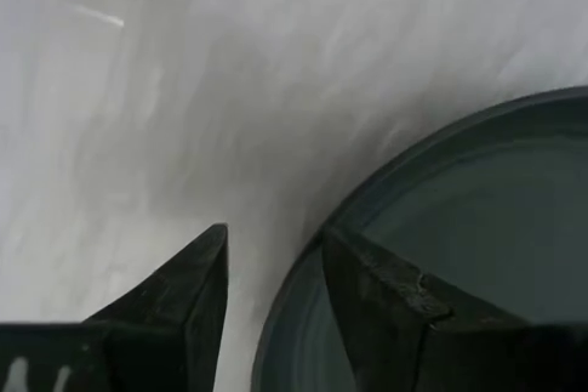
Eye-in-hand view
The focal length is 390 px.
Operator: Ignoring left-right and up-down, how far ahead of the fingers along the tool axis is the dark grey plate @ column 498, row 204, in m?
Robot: ~0.044 m
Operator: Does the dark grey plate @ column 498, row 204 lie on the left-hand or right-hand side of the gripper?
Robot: right
